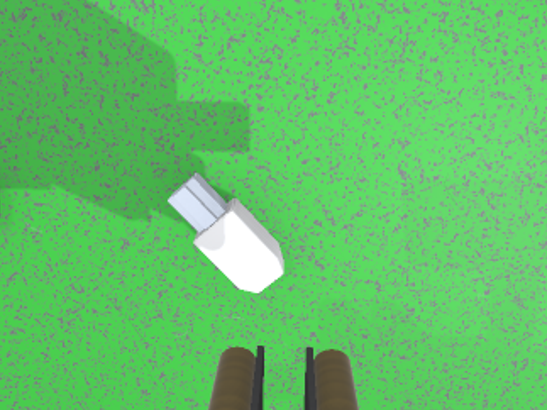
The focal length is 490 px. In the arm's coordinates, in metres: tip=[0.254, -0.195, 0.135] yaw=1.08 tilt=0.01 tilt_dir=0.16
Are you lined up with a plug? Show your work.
Plug: at (229, 236)
Spot straight below the gripper: (285, 251)
Offset right in the picture ≈ -0.017 m
Offset up in the picture ≈ 0.011 m
Picture right, in the arm's axes = (cos(yaw), sin(yaw)) = (cos(1.08), sin(1.08)) = (0.471, 0.882)
Picture up, in the arm's axes = (-sin(yaw), cos(yaw)) = (-0.882, 0.471)
Move = offset right × picture right + offset up × picture up = -0.017 × (0.471, 0.882) + 0.011 × (-0.882, 0.471) = (-0.018, -0.010) m
New position = tip + move = (0.254, -0.195) + (-0.018, -0.010) = (0.236, -0.205) m
Distance to move = √((-0.018)² + (-0.010)²) = 0.021 m
Lined up (within 0.02 m)? 0.021 ≥ 0.02, so no
